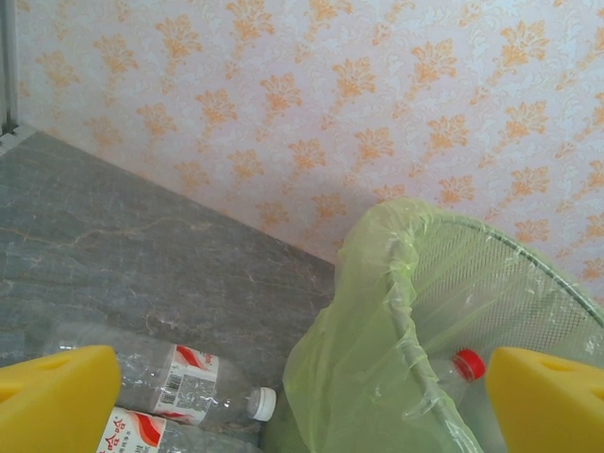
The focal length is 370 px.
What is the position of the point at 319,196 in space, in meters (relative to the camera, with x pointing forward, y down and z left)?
(0.578, -0.047, -0.034)

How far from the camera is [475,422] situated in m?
0.41

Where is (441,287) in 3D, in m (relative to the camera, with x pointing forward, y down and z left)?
(0.395, 0.064, -0.153)

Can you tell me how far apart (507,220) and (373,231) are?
15.34 inches

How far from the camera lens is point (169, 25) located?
0.45m

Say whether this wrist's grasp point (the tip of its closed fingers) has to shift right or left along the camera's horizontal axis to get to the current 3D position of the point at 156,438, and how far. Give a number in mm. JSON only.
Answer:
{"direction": "left", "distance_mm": 120}

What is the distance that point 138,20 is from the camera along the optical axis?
451 mm

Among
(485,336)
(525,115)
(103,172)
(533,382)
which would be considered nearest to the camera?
(533,382)

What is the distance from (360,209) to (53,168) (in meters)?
0.45

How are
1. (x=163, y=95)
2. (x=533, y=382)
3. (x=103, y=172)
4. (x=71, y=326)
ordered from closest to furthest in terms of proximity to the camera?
(x=533, y=382)
(x=71, y=326)
(x=163, y=95)
(x=103, y=172)

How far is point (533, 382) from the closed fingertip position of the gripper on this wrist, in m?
0.05

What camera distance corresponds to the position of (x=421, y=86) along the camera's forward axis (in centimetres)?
45.4

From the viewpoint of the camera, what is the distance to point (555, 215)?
1.776 ft

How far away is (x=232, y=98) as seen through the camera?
0.50m

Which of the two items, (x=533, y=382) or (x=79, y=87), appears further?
(x=79, y=87)

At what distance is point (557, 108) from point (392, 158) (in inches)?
8.00

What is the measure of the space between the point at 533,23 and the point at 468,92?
8.9 centimetres

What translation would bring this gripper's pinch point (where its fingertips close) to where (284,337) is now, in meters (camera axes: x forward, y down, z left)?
(0.412, 0.115, 0.019)

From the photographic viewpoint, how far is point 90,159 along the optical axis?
556 mm

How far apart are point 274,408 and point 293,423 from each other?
0.04 metres

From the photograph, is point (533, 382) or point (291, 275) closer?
point (533, 382)

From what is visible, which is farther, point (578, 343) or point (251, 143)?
point (251, 143)

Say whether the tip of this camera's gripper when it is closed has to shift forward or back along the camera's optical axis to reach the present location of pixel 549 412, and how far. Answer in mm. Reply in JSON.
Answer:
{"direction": "back", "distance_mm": 21}

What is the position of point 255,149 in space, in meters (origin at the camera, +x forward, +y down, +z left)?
(0.541, -0.113, 0.061)

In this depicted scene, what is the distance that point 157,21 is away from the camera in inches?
17.67

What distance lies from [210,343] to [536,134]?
487 mm

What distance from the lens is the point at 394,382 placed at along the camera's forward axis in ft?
0.65
